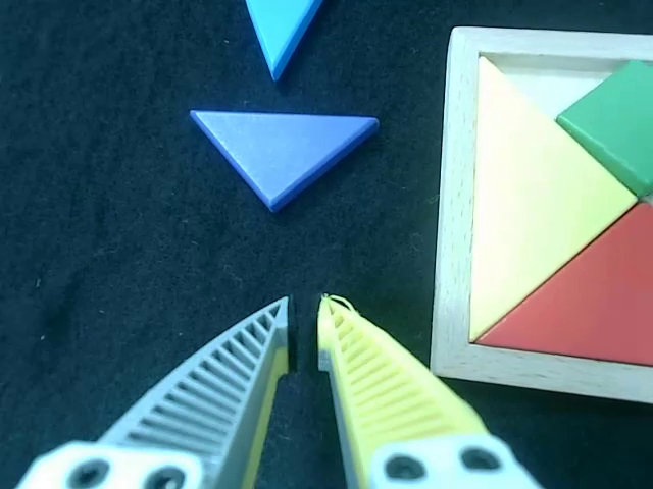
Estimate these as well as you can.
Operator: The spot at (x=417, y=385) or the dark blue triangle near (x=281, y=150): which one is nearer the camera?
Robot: spot at (x=417, y=385)
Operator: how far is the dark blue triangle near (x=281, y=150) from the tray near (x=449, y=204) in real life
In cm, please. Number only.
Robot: 5.8
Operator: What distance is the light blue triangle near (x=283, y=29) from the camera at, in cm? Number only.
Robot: 17.0
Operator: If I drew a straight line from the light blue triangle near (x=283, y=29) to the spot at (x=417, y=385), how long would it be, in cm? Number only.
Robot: 13.4
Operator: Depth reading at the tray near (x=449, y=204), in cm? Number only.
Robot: 15.0
